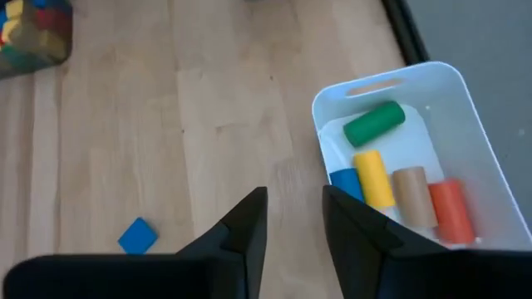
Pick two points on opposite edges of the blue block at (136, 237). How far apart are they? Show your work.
Physical span ≈ 3.5 cm
Endpoints: (127, 229), (148, 248)
Span in the image = √((148 - 127)² + (248 - 229)²) = 28 px
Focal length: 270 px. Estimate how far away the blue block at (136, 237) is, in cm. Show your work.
Depth = focal length × physical span / span in the image = 270 × 3.5 / 28 = 33.8 cm
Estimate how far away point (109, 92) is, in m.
0.398
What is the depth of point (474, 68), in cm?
32.2
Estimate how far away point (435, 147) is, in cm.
30.0
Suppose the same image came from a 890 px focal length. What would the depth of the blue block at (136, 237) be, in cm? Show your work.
Depth = focal length × physical span / span in the image = 890 × 3.5 / 28 = 111.2 cm
